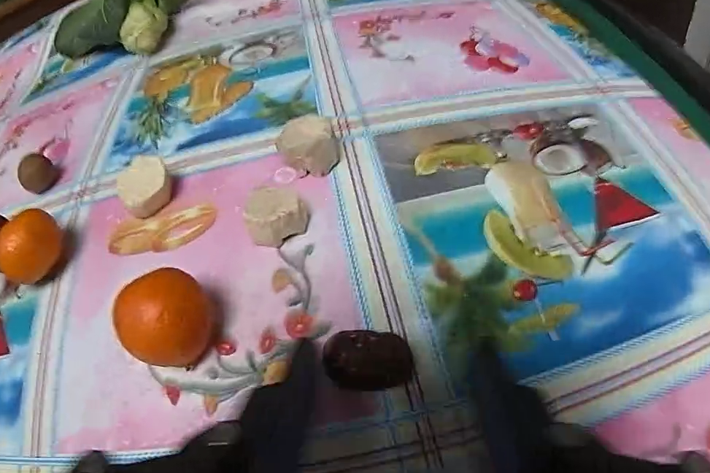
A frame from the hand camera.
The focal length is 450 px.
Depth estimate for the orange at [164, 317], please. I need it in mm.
116 millimetres or so.

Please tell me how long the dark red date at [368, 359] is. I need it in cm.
Around 2.5 centimetres long.

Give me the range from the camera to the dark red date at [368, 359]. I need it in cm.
Depth: 11.9 centimetres.

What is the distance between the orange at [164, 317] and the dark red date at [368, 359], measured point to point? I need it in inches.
2.4 inches or so.

